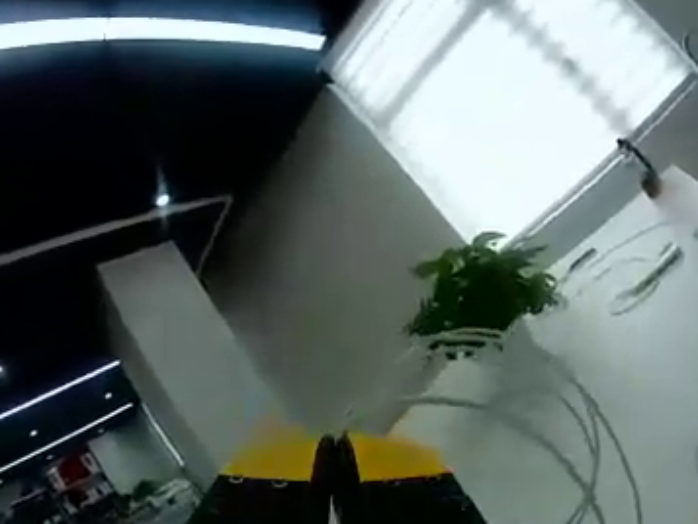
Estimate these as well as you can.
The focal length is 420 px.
please estimate depth for the spot at (x=81, y=87)
Options: 0.58 m | 1.70 m | 2.93 m | 0.99 m
1.70 m

How far off is the spot at (x=309, y=22) from whoever took this picture?
Options: 4.07 m | 2.37 m | 12.02 m | 7.00 m
2.37 m

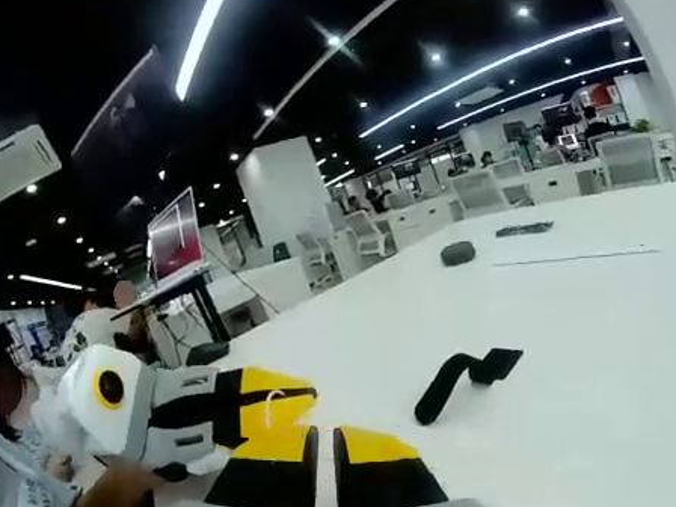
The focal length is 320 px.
please estimate depth for the spot at (x=359, y=358)
Options: 0.37 m | 0.14 m | 0.23 m
0.37 m

How far off is the spot at (x=489, y=353) from whoever took this picture?
Options: 0.27 m | 0.55 m
0.27 m

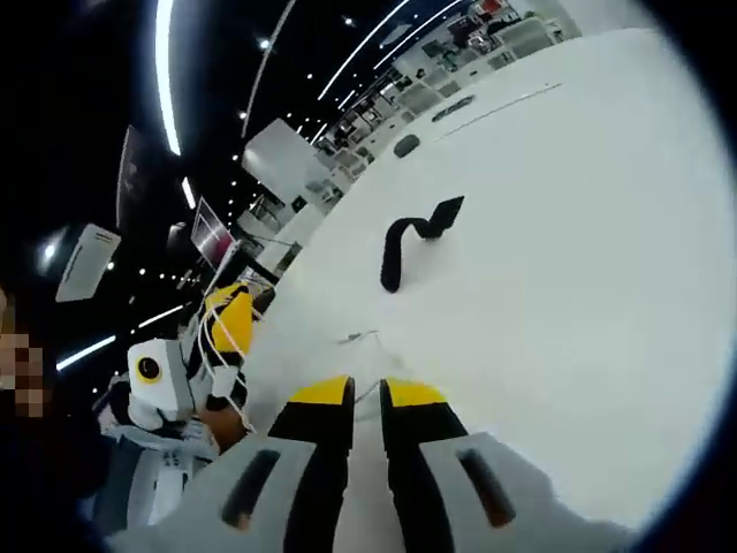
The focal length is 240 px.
please estimate depth for the spot at (x=372, y=210)
Options: 0.81 m | 0.43 m
0.43 m

How far off is the spot at (x=466, y=225) from whoever took this picture?
Options: 0.75 m | 1.50 m | 0.38 m | 0.19 m
0.19 m

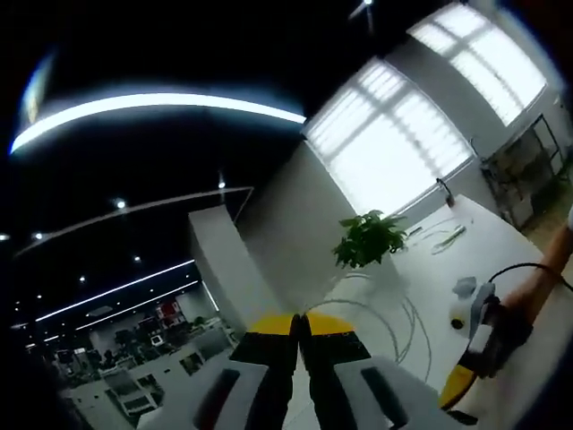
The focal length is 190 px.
please estimate depth for the spot at (x=205, y=96)
Options: 1.70 m | 1.17 m
1.17 m

How far off is the spot at (x=252, y=295) from whoever took this picture?
Options: 1.23 m | 2.58 m
2.58 m

